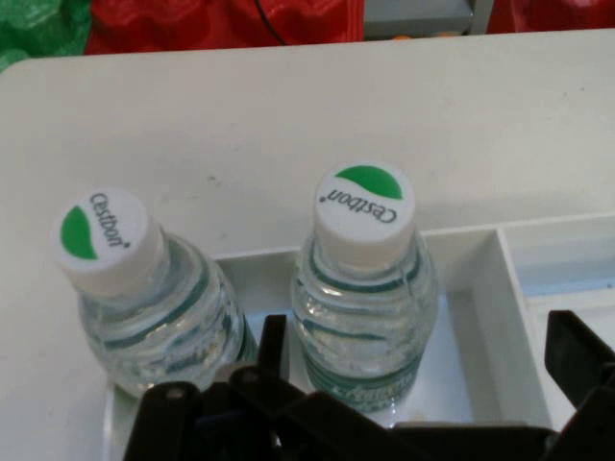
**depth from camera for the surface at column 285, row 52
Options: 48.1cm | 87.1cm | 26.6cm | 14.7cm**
48.1cm

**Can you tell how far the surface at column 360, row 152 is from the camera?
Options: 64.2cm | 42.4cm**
42.4cm

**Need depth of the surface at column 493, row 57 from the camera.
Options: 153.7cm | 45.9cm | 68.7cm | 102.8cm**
45.9cm

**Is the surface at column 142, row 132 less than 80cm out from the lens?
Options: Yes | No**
Yes

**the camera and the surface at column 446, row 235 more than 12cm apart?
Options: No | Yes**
Yes

